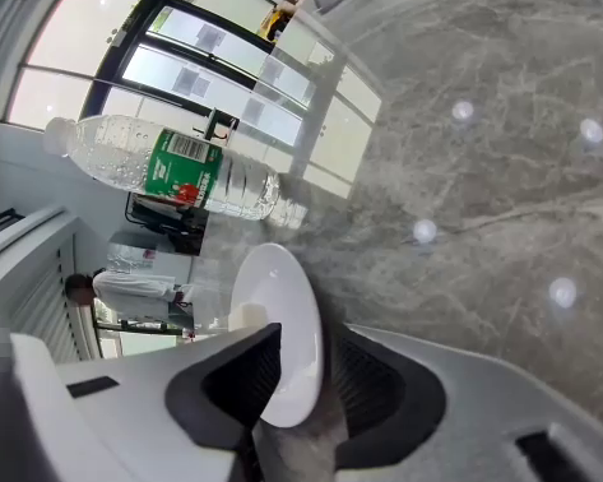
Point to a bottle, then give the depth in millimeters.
(167, 171), 133 mm
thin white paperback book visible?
no
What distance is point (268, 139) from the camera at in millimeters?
Roughly 269 mm from the viewpoint.
